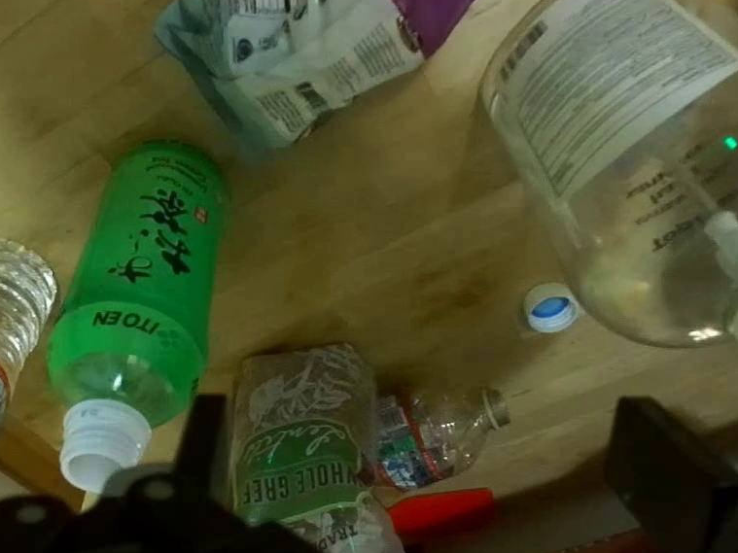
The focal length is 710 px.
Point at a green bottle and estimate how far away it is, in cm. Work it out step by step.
Position in the image: (141, 271)
Endpoints: (68, 292), (208, 344)
Size in the image = √((208 − 68)² + (344 − 292)²) = 149 px
Actual size ≈ 6.1 cm
Distance from the camera = focal length × actual size / size in the image = 710 × 6.1 / 149 = 29.1 cm
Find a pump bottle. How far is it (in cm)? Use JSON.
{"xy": [695, 174], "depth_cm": 20.9}
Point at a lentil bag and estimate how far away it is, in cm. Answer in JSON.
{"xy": [304, 456], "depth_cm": 39.2}
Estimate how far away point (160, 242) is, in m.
0.312
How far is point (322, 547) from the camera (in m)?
0.359
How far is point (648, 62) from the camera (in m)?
0.245
